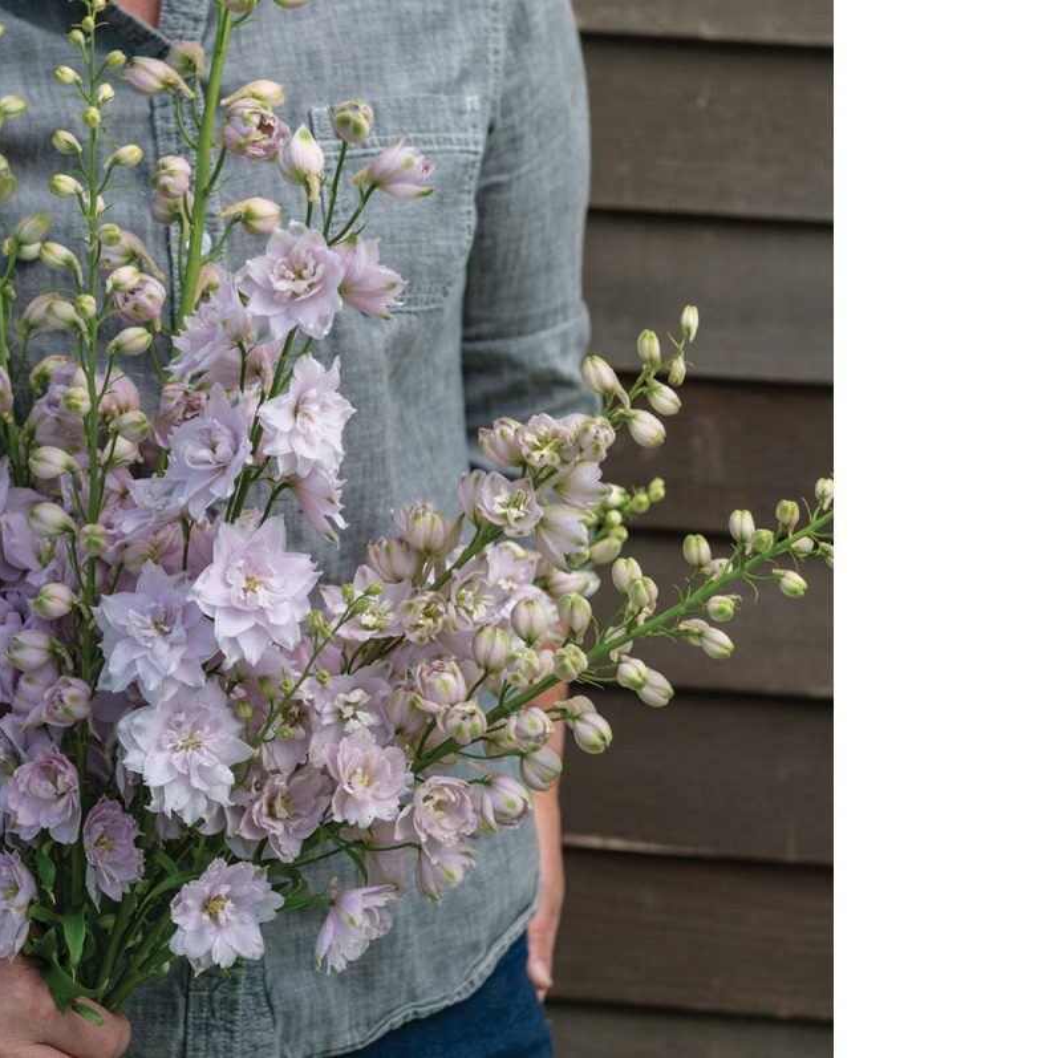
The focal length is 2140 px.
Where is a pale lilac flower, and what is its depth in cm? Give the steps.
Pixel: (185, 753)
Edge pixels: (179, 694), (193, 825)
Size in pixels = √((193 − 179)² + (825 − 694)²) = 132 px
Real size ≈ 7.2 cm
Distance = focal length × real size ÷ size in pixels = 2140 × 7.2 ÷ 132 = 116.7 cm
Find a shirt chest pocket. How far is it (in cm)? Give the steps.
Pixel: (430, 217)
Edge pixels: (402, 96), (433, 308)
Size in pixels = √((433 − 402)² + (308 − 96)²) = 214 px
Real size ≈ 15.5 cm
Distance = focal length × real size ÷ size in pixels = 2140 × 15.5 ÷ 214 = 155.0 cm
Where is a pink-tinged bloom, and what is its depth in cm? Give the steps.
Pixel: (255, 590)
Edge pixels: (252, 663), (263, 523)
Size in pixels = √((263 − 252)² + (663 − 523)²) = 140 px
Real size ≈ 7.6 cm
Distance = focal length × real size ÷ size in pixels = 2140 × 7.6 ÷ 140 = 116.2 cm
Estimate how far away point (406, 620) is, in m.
1.202
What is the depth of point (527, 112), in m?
1.644
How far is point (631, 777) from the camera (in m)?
2.229
